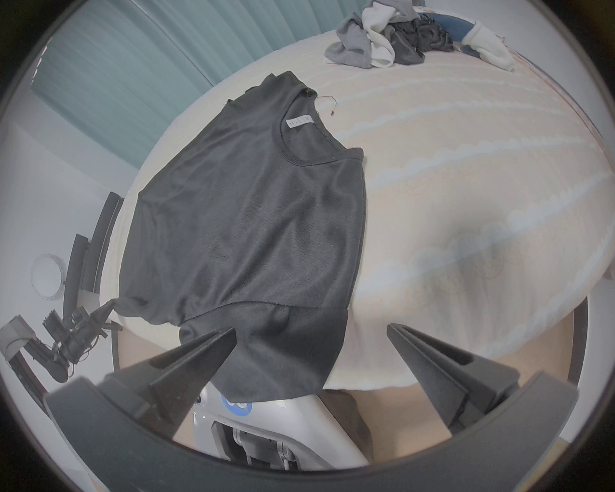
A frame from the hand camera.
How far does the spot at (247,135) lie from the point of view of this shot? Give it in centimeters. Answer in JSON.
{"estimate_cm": 21.9}
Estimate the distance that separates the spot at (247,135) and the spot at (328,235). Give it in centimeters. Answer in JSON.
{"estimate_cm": 21.6}
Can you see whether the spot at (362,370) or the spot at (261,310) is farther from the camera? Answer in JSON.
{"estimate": "spot at (261,310)"}
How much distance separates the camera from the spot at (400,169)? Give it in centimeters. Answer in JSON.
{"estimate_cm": 12.4}
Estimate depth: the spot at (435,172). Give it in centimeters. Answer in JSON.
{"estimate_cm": 11.1}
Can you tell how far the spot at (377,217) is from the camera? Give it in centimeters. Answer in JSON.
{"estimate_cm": 11.9}
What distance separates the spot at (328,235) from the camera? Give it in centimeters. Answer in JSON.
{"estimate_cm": 12.1}
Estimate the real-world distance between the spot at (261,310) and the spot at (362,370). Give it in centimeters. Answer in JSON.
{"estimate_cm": 8.6}
